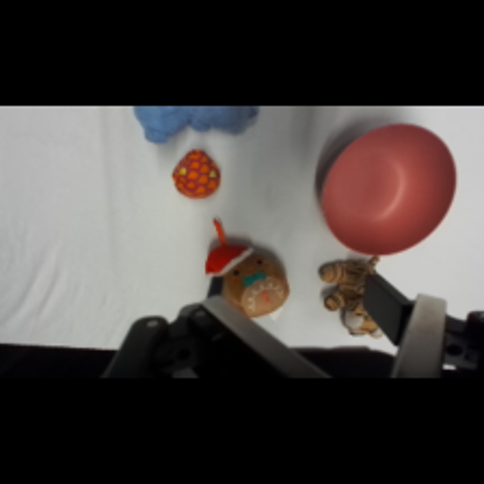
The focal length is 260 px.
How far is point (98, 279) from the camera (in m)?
0.46
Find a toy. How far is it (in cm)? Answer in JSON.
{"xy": [197, 176], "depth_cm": 34.9}
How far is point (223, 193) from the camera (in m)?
0.41
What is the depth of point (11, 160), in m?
0.39
